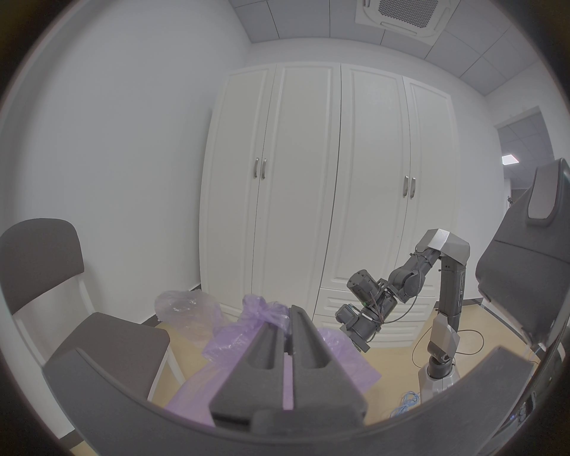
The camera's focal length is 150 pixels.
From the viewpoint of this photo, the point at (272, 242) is thirty-three inches away.
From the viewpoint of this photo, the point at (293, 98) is twenty-seven inches away.
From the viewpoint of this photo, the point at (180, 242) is thirty-nine inches away.
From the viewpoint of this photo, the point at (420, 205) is twenty-five inches away.
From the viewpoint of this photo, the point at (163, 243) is thirty-three inches away.
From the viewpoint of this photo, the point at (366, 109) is twenty-five inches away.
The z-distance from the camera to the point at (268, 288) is thirty-four inches.
